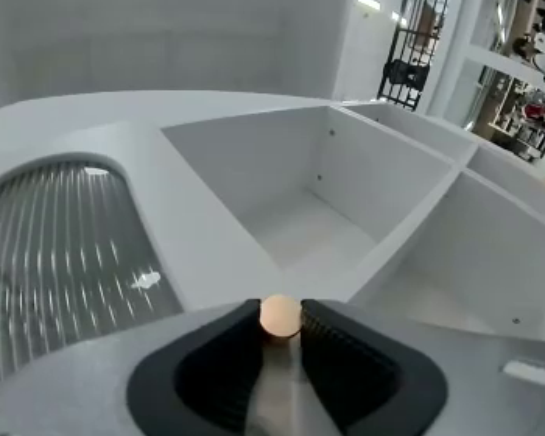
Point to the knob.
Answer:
(277, 318)

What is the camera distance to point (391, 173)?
0.447 metres

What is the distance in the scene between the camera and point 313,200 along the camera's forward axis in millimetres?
626

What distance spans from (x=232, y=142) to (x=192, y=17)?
4.722 meters

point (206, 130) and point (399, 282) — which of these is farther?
point (399, 282)

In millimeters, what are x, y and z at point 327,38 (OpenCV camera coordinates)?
(1220, -3965, 4222)

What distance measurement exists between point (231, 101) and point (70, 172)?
1.276 meters

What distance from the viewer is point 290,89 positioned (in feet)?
16.965

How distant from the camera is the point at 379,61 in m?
4.893

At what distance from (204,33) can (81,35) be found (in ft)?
7.269

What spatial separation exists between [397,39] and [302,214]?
17.347 feet

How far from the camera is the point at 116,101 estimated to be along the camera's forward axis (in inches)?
45.27

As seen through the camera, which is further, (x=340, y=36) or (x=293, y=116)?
(x=340, y=36)

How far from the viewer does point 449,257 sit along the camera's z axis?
0.412m

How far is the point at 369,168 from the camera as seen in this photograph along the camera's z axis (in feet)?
1.593

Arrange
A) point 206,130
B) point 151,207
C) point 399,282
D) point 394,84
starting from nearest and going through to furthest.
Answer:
point 151,207 < point 206,130 < point 399,282 < point 394,84

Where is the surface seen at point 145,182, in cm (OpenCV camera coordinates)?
(-11.2, -2.9, 19.2)

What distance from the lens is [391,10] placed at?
3.947 m
